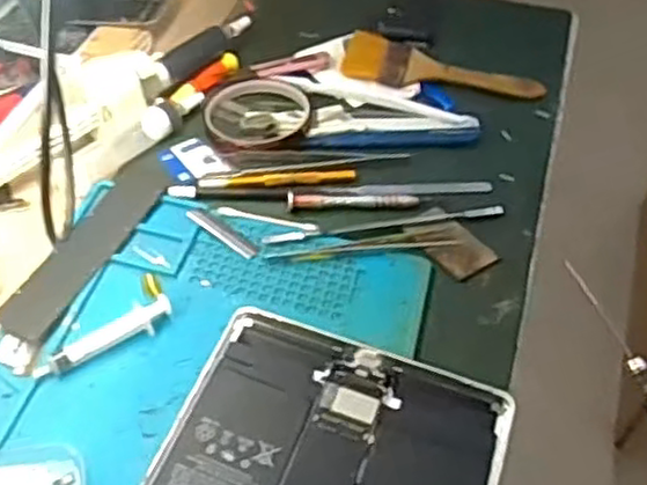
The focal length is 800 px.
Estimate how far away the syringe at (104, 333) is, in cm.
48.9
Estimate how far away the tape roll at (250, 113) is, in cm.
64.0
